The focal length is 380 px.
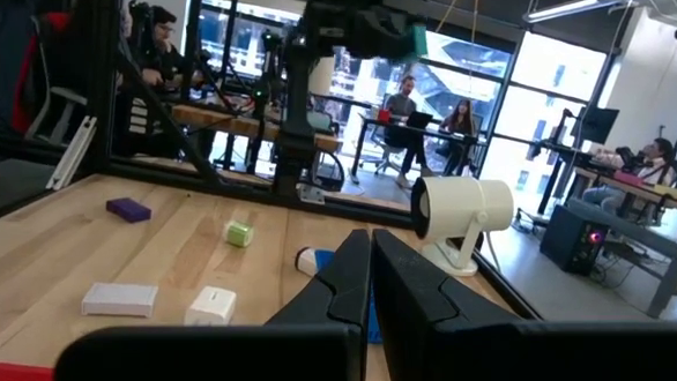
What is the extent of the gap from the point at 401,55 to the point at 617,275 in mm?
3464

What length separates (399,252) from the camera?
0.088 metres

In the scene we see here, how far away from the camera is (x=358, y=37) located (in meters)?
0.480

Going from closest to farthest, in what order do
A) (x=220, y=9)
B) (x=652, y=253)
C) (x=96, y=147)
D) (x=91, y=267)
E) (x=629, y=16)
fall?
(x=91, y=267)
(x=96, y=147)
(x=652, y=253)
(x=220, y=9)
(x=629, y=16)

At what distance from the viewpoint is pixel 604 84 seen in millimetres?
3942

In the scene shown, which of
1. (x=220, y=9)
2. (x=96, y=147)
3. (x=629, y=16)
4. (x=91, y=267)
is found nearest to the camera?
(x=91, y=267)

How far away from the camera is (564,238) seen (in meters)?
3.053

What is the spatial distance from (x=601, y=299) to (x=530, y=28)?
2.835 meters

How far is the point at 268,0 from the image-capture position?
140.10 inches

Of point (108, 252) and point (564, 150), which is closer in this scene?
point (108, 252)

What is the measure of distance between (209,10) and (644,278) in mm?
4305

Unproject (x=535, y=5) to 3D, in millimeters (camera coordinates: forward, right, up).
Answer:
(3828, 2053, 1932)

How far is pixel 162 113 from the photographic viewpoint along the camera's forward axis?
699mm

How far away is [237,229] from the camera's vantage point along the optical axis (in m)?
0.569

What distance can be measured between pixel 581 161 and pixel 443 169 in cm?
127.8

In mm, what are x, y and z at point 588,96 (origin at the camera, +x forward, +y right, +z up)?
(4066, 2761, 1039)

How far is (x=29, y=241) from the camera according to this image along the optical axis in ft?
1.501

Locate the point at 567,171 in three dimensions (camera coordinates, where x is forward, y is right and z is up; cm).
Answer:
(352.1, 217.8, 18.1)

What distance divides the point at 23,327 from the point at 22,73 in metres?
2.129

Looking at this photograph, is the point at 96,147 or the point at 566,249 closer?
the point at 96,147

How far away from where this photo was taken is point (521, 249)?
3238 mm

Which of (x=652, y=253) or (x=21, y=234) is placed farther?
(x=652, y=253)

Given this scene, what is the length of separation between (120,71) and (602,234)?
3.398m
